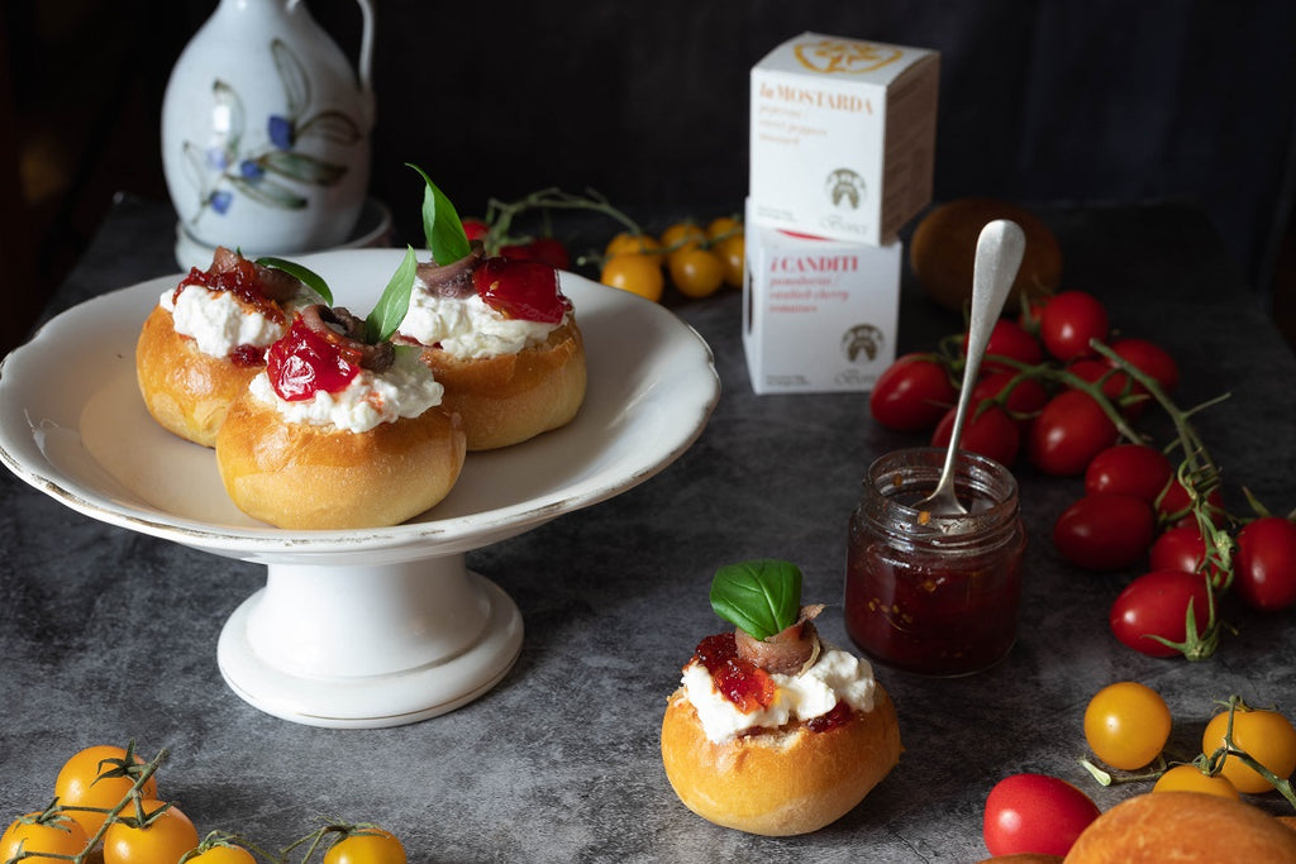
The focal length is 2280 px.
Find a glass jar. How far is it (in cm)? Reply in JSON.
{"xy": [933, 564], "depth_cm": 69.4}
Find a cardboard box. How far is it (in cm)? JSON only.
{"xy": [842, 137], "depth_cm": 86.2}
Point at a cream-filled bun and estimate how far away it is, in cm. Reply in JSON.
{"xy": [777, 733], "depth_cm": 62.8}
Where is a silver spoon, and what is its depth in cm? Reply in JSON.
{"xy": [981, 323], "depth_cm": 70.4}
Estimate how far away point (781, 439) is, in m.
0.868
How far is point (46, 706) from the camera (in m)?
0.695
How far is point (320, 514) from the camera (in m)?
0.653
